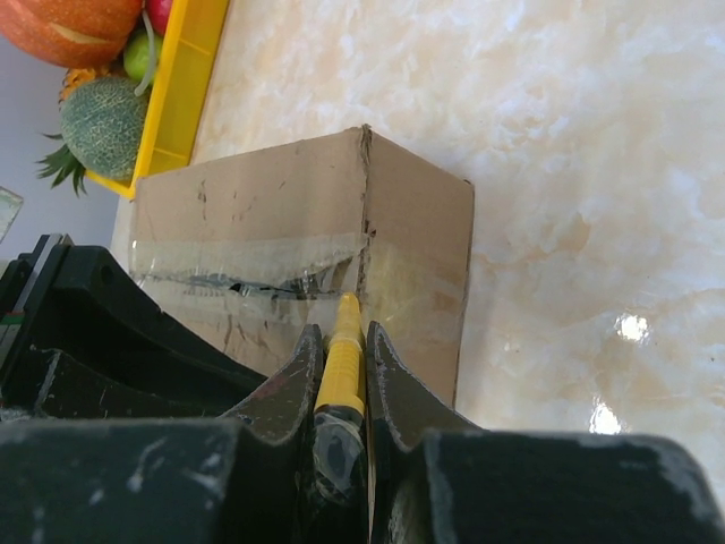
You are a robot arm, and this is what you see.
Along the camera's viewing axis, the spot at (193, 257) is 315 mm out.
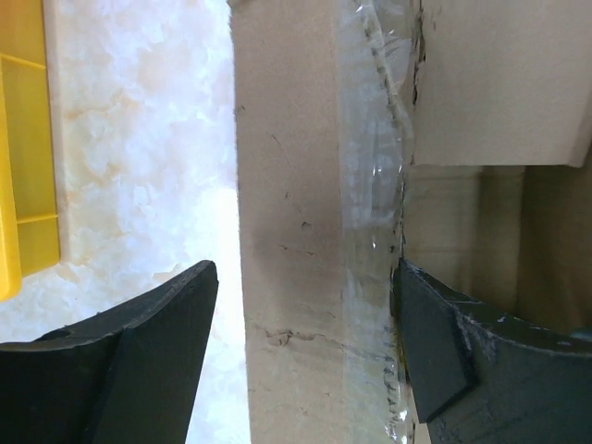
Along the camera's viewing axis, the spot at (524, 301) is 238 mm out.
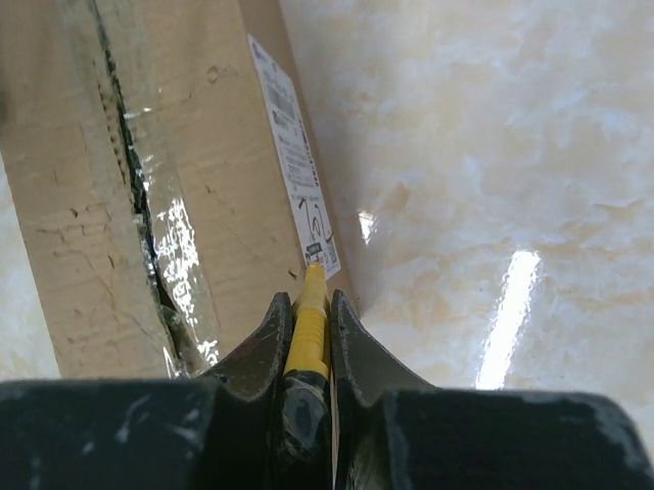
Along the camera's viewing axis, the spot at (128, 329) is 218 mm out.
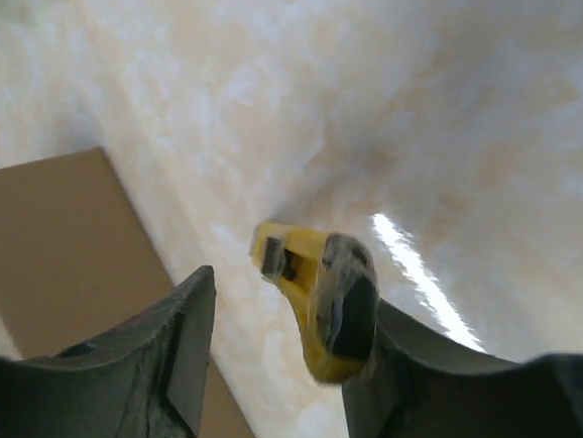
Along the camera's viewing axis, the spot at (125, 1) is 223 mm out.
